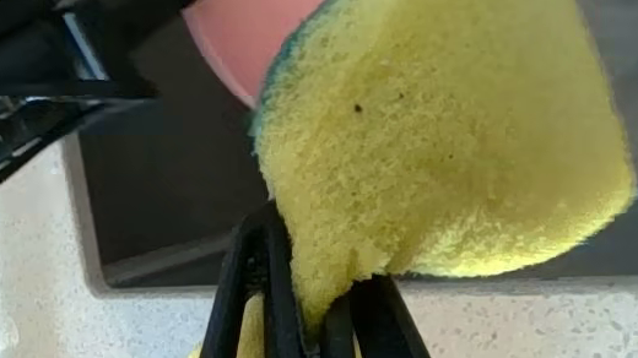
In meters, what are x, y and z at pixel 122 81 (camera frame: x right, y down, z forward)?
(-0.098, -0.048, 0.389)

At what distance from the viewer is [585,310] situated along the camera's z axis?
346 mm

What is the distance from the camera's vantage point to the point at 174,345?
527mm

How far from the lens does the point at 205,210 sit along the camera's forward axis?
0.691 m

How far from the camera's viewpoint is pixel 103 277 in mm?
600

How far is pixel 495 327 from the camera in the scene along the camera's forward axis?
1.223 feet

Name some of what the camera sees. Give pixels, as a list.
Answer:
- sponge (443, 129)

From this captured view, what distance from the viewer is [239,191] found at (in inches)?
28.49

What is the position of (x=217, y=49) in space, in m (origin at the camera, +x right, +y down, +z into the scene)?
(-0.058, -0.071, 0.445)

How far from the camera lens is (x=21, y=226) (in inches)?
25.56

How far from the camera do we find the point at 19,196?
0.647 metres
